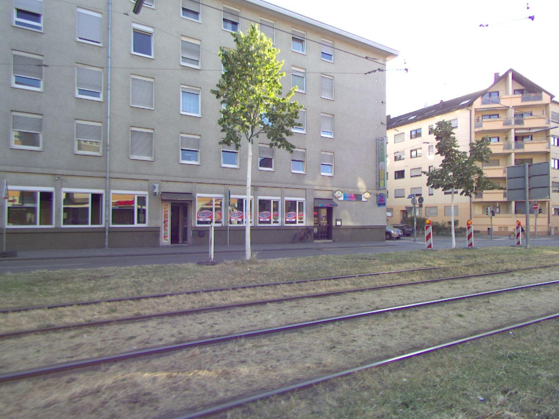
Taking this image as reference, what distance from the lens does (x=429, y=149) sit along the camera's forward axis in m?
48.6

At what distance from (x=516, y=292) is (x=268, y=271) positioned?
5.69 metres

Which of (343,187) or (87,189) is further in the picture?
(343,187)

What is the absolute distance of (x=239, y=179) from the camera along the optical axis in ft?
71.1

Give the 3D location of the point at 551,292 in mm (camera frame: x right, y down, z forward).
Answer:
(5541, 1627, 6952)

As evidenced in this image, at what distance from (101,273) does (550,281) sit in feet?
36.0

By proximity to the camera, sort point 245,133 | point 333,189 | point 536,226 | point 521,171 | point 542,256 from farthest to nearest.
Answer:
1. point 536,226
2. point 333,189
3. point 521,171
4. point 542,256
5. point 245,133

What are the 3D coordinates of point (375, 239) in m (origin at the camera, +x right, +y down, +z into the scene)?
(7.41, 2.25, 26.69)

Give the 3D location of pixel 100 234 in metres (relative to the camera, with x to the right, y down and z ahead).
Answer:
(-9.10, 1.22, 17.76)

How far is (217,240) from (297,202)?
20.8ft

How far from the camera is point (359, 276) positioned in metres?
8.96

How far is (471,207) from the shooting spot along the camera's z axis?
143 ft

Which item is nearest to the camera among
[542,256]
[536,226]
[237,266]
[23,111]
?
[237,266]

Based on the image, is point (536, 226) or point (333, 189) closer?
point (333, 189)

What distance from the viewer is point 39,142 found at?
656 inches

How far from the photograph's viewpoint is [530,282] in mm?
7791

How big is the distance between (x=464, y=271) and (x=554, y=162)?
45.1m

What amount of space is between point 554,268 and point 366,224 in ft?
54.5

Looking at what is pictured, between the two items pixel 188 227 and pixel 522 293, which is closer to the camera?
pixel 522 293

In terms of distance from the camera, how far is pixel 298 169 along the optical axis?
24060mm

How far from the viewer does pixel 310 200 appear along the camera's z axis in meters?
24.4

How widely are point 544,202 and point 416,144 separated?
17.1 meters

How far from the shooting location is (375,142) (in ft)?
90.9
